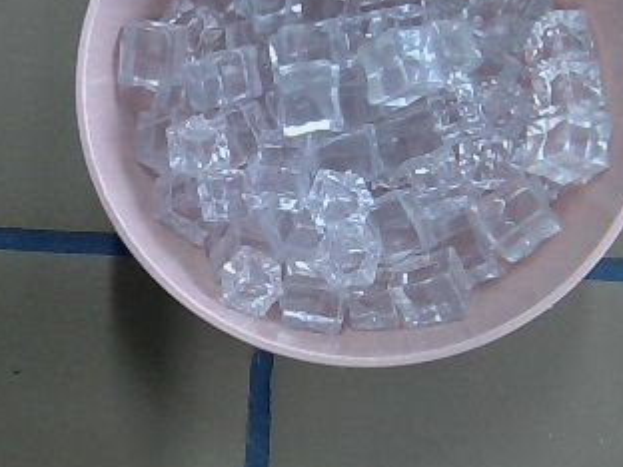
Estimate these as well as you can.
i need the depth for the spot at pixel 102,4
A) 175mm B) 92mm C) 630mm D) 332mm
D)
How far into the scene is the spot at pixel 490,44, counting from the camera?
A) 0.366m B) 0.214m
A)
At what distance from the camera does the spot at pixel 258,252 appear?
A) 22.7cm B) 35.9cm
B)
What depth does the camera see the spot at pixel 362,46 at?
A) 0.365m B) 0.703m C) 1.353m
A)
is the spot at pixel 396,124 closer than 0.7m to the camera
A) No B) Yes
B)
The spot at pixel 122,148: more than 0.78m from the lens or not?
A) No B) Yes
A)
